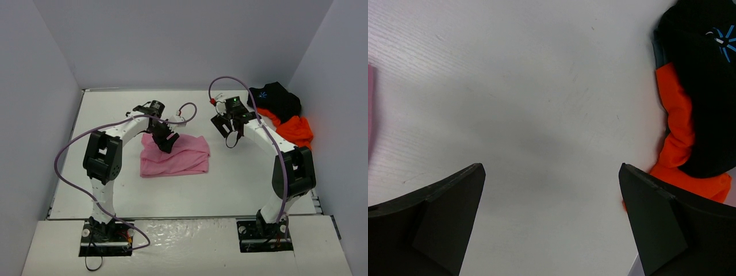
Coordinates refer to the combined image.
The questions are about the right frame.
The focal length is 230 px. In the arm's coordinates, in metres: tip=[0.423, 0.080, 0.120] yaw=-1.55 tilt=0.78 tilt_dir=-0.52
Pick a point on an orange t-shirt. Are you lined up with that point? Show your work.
Orange t-shirt: at (678, 129)
Going straight down, the gripper lands at: (504, 136)
Offset right in the image ≈ 0.245 m
Offset up in the image ≈ -0.008 m, ignoring height (the point only appears above the landing spot because of the viewpoint)
Image right, in the arm's axes = (cos(yaw), sin(yaw)) = (cos(-1.55), sin(-1.55)) = (0.021, -1.000)
Image up, in the arm's axes = (-sin(yaw), cos(yaw)) = (1.000, 0.021)
Move = offset right × image right + offset up × image up = 0.245 × (0.021, -1.000) + (-0.008) × (1.000, 0.021) = (-0.003, -0.245) m
Target = tip + move = (0.423, 0.080) + (-0.003, -0.245) = (0.420, -0.165) m
Length of the move = √((-0.003)² + (-0.245)²) = 0.245 m
Lined up (within 0.02 m)? 0.245 ≥ 0.02, so no
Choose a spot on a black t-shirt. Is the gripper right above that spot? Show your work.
Black t-shirt: at (701, 79)
Going straight down, the gripper lands at: (504, 136)
Offset right in the image ≈ 0.234 m
Offset up in the image ≈ 0.061 m
Image right, in the arm's axes = (cos(yaw), sin(yaw)) = (cos(-1.55), sin(-1.55)) = (0.021, -1.000)
Image up, in the arm's axes = (-sin(yaw), cos(yaw)) = (1.000, 0.021)
Move = offset right × image right + offset up × image up = 0.234 × (0.021, -1.000) + 0.061 × (1.000, 0.021) = (0.066, -0.233) m
Target = tip + move = (0.423, 0.080) + (0.066, -0.233) = (0.489, -0.153) m
Length of the move = √(0.066² + (-0.233)²) = 0.242 m
Lined up (within 0.02 m)? 0.242 ≥ 0.02, so no
